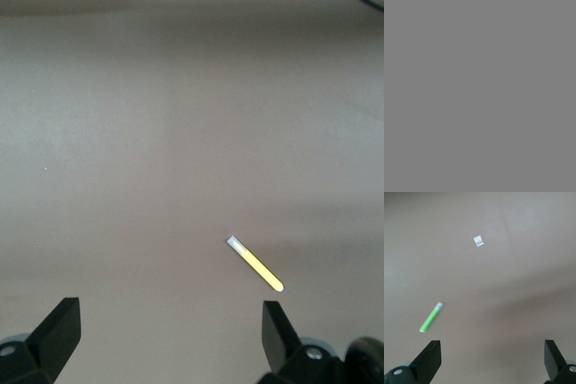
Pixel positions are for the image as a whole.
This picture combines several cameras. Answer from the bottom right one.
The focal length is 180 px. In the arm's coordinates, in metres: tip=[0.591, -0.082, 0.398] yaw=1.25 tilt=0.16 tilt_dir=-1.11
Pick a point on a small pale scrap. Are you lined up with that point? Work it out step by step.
Small pale scrap: at (478, 241)
Going straight down, the gripper lands at: (515, 271)
Gap right in the image ≈ -0.115 m
Gap up in the image ≈ 0.097 m
Image right, in the arm's axes = (cos(yaw), sin(yaw)) = (cos(1.25), sin(1.25)) = (0.315, 0.949)
Image up, in the arm's axes = (-sin(yaw), cos(yaw)) = (-0.949, 0.315)
Move = gap right · image right + gap up · image up = -0.115 · (0.315, 0.949) + 0.097 · (-0.949, 0.315) = (-0.128, -0.079) m
Target = tip + move = (0.591, -0.082) + (-0.128, -0.079) = (0.463, -0.161) m
Distance to move = √((-0.128)² + (-0.079)²) = 0.150 m
Lined up (within 0.02 m)? 0.150 ≥ 0.02, so no
